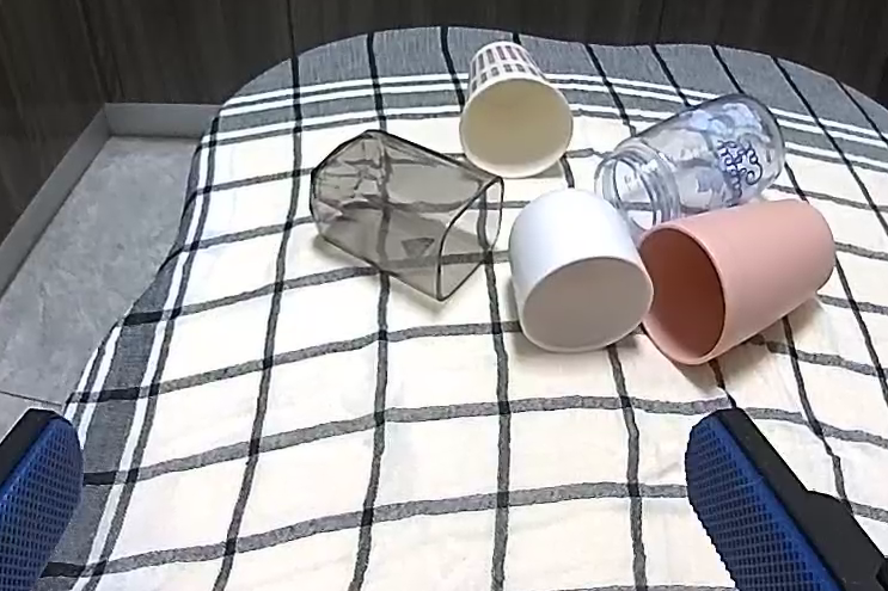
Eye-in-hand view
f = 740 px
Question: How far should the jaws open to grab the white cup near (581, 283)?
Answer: approx. 6.4 cm

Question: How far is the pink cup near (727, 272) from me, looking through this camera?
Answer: approx. 32.1 cm

